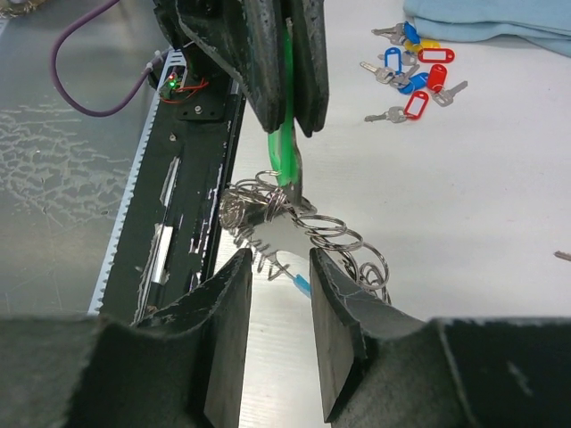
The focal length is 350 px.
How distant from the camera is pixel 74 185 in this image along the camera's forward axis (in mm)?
469

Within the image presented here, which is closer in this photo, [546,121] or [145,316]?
[145,316]

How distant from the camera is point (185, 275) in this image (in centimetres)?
40.1

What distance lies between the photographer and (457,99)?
1.471ft

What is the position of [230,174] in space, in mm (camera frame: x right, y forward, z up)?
(-70, 449, 52)

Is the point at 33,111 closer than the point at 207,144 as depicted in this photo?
No

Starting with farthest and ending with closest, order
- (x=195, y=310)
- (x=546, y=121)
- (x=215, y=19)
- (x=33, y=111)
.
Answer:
(x=33, y=111) > (x=546, y=121) > (x=215, y=19) > (x=195, y=310)

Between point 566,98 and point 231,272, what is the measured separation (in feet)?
1.68

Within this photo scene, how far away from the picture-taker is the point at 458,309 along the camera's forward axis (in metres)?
0.35

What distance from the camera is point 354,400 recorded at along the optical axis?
67 millimetres

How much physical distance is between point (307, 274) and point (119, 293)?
0.22 m

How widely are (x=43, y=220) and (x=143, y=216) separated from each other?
5.53 inches

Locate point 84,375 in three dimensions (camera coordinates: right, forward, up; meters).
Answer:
(-0.018, 0.031, -0.015)

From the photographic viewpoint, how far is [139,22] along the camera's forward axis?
587 millimetres

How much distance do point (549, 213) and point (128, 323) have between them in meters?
0.48

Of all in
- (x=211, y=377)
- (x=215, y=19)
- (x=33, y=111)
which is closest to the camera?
(x=211, y=377)

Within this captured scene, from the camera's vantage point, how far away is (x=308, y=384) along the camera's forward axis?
0.34 m

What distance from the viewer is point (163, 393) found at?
47mm

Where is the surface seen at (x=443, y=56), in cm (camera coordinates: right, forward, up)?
(21.8, 47.4, 21.8)

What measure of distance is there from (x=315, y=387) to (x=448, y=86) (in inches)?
15.97

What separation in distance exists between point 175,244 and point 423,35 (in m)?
0.44

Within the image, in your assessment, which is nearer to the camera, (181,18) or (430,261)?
(181,18)

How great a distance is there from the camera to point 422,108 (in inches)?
17.64
